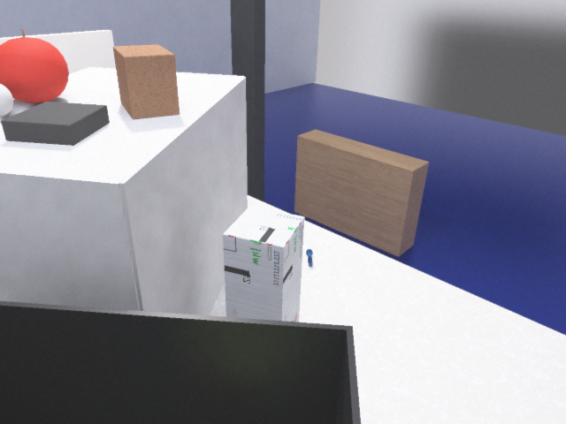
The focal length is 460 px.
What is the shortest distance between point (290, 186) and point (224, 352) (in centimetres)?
258.1

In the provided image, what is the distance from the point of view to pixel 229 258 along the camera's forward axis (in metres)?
0.502

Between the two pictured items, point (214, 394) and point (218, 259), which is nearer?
point (214, 394)

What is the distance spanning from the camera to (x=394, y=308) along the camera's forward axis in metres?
0.698

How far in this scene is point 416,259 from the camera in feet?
7.280

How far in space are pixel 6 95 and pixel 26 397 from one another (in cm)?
32.5

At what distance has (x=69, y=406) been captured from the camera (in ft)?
1.322

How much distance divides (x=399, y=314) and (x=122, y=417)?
1.395ft

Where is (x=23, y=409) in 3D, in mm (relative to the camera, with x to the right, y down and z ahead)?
(-233, 178, 410)

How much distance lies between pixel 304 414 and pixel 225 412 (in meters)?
0.068

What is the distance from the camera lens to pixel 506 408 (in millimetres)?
542

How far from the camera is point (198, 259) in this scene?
23.41 inches

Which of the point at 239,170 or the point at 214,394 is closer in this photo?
the point at 214,394

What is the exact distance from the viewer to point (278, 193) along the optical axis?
2.827 meters

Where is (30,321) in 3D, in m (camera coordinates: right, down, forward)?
(-0.198, 0.087, 0.358)

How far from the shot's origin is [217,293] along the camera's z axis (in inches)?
27.99

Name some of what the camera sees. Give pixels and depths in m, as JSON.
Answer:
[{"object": "box", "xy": [263, 265], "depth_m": 0.490}]

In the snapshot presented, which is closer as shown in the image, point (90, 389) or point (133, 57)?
point (90, 389)
